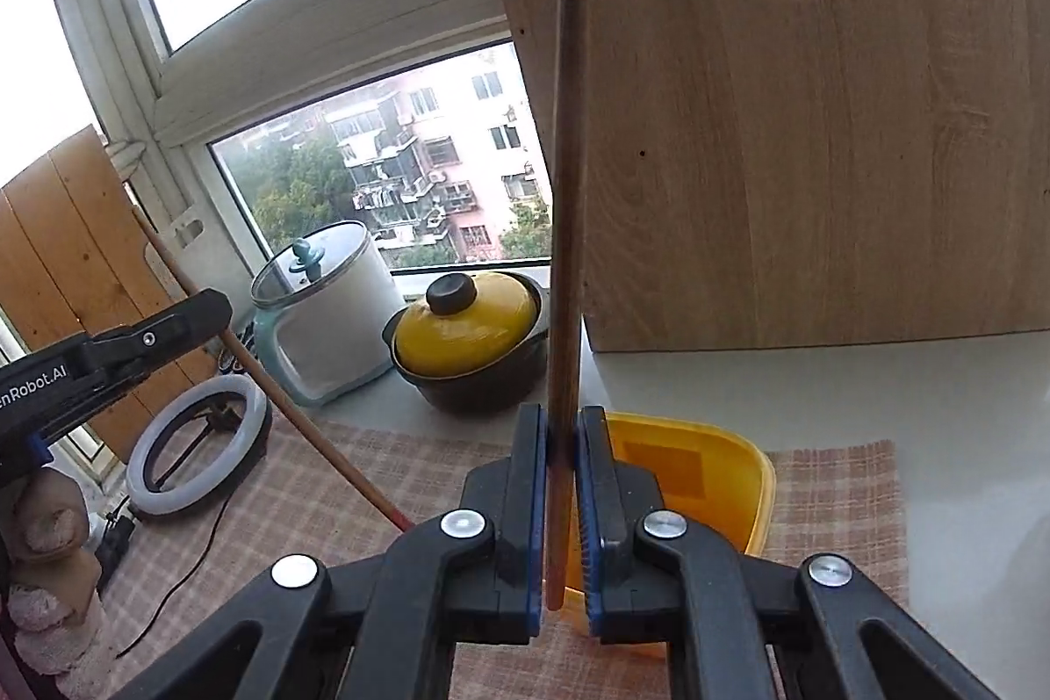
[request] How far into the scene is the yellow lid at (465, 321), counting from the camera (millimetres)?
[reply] 506 mm
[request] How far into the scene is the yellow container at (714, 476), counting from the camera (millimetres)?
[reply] 297 mm
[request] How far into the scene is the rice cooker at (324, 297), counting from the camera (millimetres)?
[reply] 554 mm
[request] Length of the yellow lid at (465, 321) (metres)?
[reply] 0.146 m
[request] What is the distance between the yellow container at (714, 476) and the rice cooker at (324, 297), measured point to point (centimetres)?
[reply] 44.1 cm
